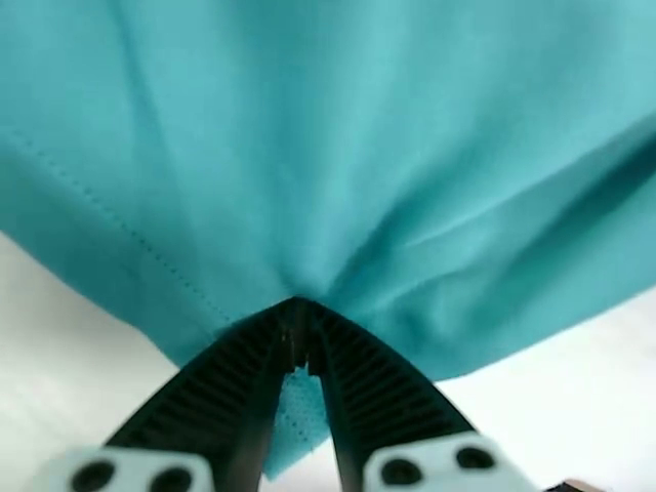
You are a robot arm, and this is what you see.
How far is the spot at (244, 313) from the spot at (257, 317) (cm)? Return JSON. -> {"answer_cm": 0.8}
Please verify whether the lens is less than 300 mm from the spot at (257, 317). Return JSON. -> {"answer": true}
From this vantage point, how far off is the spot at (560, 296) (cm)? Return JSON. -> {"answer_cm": 11.7}
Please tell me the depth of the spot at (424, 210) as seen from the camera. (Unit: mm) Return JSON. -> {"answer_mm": 114}
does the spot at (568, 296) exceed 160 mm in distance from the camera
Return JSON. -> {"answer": false}
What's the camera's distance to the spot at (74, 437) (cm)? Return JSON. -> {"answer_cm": 12.3}
